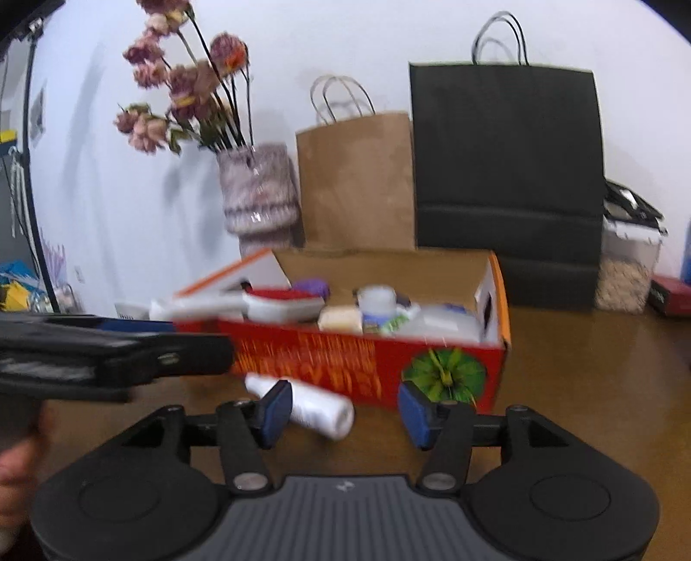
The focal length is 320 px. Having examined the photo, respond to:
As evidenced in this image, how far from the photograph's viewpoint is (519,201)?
33.5 centimetres

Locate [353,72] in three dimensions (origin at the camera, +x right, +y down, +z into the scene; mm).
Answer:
(10, -403, 430)

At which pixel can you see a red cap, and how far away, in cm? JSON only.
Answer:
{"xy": [276, 302], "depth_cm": 30.3}

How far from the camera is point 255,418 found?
0.303ft

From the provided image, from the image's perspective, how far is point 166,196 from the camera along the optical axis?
71.1 cm

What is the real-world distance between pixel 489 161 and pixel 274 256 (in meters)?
0.336

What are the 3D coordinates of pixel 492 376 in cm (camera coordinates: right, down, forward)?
(9.5, 4.2, 19.2)

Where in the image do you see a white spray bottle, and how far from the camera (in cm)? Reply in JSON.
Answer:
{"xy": [319, 409], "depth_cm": 21.1}

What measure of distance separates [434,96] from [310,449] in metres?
0.407

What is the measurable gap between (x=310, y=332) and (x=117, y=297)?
1193 millimetres

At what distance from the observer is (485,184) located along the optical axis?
1.137 feet

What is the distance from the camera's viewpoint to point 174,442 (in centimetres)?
6.6

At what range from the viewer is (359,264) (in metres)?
0.441

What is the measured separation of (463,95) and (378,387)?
35.5 centimetres

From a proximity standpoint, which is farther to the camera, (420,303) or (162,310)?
(420,303)

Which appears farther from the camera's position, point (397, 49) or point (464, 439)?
point (397, 49)

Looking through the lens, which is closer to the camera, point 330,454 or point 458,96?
point 330,454

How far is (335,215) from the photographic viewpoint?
0.489 meters

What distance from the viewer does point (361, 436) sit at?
8.65 inches
